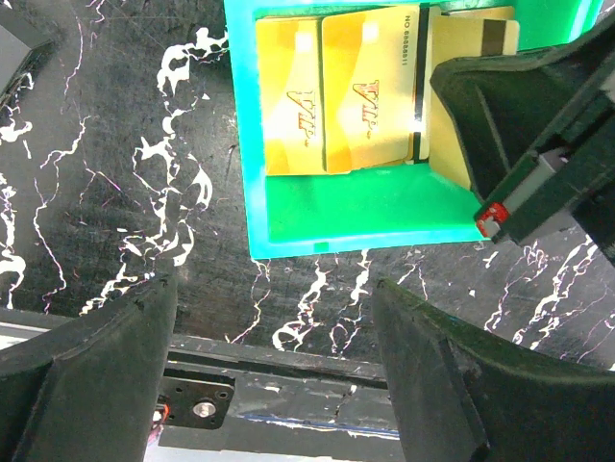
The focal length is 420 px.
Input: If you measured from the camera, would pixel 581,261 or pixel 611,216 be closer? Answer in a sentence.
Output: For pixel 581,261 versus pixel 611,216, closer to the camera is pixel 611,216.
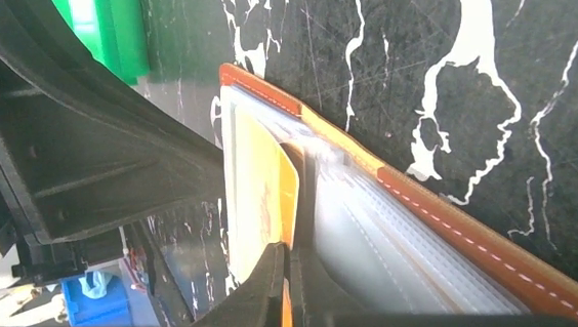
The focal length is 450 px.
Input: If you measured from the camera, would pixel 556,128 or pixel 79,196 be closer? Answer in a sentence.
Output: For pixel 556,128 versus pixel 79,196, closer to the camera is pixel 556,128.
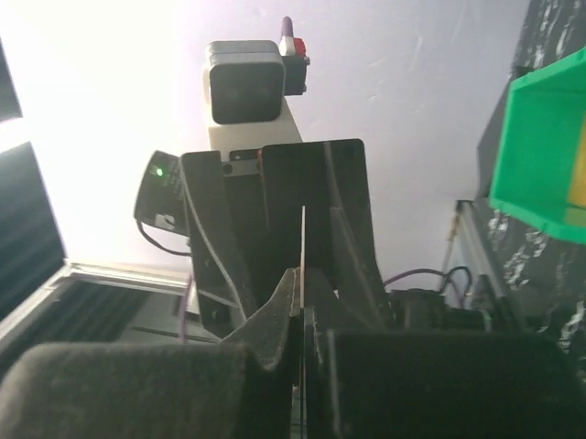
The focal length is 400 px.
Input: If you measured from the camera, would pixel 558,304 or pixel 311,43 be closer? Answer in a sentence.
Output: For pixel 558,304 versus pixel 311,43, closer to the camera is pixel 558,304.
